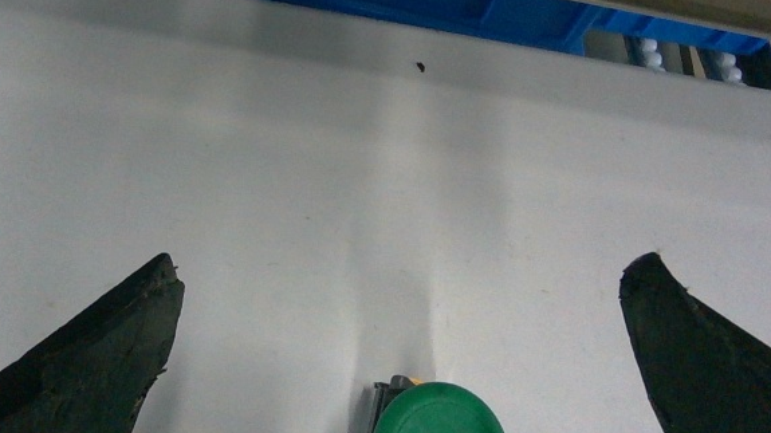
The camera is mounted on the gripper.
**Question:** To line the hand up with the green button, how far left or right, and how far up or down (inches)?
**Answer:** Move 0.5 in to the right and 2.4 in down.

**Question:** remaining TCP advance to the green button (inches)?
**Answer:** About 0.3 in, forward only.

